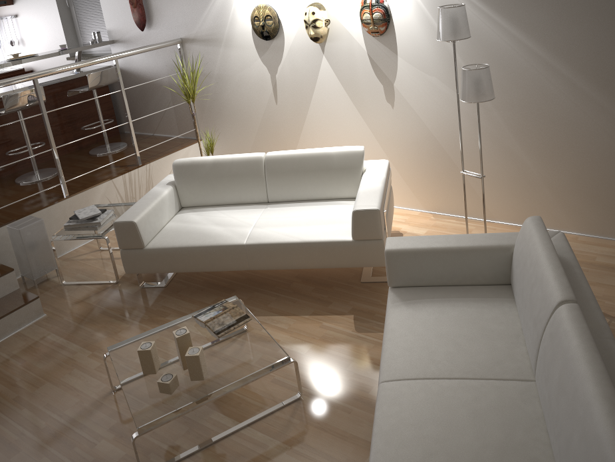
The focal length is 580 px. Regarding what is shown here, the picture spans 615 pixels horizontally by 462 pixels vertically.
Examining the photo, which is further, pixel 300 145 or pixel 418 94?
pixel 300 145

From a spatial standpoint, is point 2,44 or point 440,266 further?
point 2,44

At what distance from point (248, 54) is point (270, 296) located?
7.65 feet

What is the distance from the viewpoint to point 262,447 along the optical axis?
2.79 meters

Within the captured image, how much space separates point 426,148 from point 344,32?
112 centimetres

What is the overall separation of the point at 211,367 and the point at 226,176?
1723 millimetres

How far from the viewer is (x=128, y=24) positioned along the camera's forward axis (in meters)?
5.87

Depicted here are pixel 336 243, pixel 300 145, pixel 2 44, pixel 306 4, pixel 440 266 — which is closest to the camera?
pixel 440 266

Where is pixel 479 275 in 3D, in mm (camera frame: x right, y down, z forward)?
(851, 217, 2944)

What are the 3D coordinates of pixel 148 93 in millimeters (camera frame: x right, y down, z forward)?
(-1716, -1467, 6150)

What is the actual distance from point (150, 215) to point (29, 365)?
3.67ft

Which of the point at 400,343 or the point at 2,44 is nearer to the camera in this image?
the point at 400,343

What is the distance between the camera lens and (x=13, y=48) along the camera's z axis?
7411 millimetres

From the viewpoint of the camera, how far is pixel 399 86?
14.2ft

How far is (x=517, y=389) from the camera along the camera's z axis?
229 cm

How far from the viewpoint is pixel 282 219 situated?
3.97 m

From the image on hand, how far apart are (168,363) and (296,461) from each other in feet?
2.56

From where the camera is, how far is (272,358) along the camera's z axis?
292cm

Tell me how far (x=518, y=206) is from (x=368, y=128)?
4.29 ft

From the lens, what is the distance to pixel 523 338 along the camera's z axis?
8.35 feet

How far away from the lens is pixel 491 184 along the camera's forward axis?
4.25m

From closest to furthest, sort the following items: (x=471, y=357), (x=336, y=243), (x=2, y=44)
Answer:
(x=471, y=357)
(x=336, y=243)
(x=2, y=44)

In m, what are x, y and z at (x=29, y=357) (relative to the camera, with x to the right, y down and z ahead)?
(-1.66, 0.74, 3.69)
